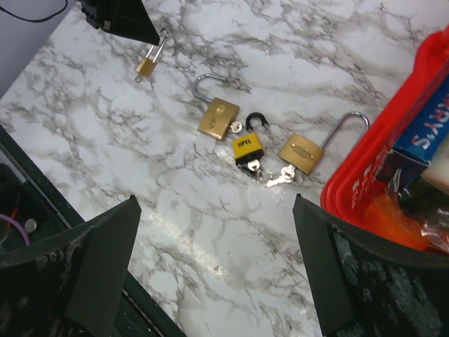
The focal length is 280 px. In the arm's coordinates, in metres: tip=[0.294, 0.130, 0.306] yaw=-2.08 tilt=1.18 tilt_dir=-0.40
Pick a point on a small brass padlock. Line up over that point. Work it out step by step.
Small brass padlock: at (299, 151)
Spot straight below the gripper: (274, 235)
Error right in the picture ≈ 0.048 m
Error up in the picture ≈ 0.124 m
Picture right, in the arm's axes = (cos(yaw), sin(yaw)) = (cos(-2.08), sin(-2.08)) = (-0.487, -0.873)
Picture up, in the arm's axes = (-sin(yaw), cos(yaw)) = (0.873, -0.487)
Move = error right × picture right + error up × picture up = 0.048 × (-0.487, -0.873) + 0.124 × (0.873, -0.487) = (0.085, -0.102) m
New position = tip + move = (0.294, 0.130) + (0.085, -0.102) = (0.379, 0.028) m
Distance to move = √(0.085² + (-0.102)²) = 0.133 m
Already lined up (within 0.02 m)? 0.133 ≥ 0.02, so no
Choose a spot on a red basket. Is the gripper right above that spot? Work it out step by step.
Red basket: at (346, 198)
Spot straight below the gripper: (274, 235)
Error right in the picture ≈ 0.075 m
Error up in the picture ≈ 0.011 m
Picture right, in the arm's axes = (cos(yaw), sin(yaw)) = (cos(-2.08), sin(-2.08)) = (-0.487, -0.873)
Picture up, in the arm's axes = (-sin(yaw), cos(yaw)) = (0.873, -0.487)
Move = error right × picture right + error up × picture up = 0.075 × (-0.487, -0.873) + 0.011 × (0.873, -0.487) = (-0.027, -0.071) m
New position = tip + move = (0.294, 0.130) + (-0.027, -0.071) = (0.267, 0.059) m
Distance to move = √((-0.027)² + (-0.071)²) = 0.076 m
Lined up (within 0.02 m)? 0.076 ≥ 0.02, so no
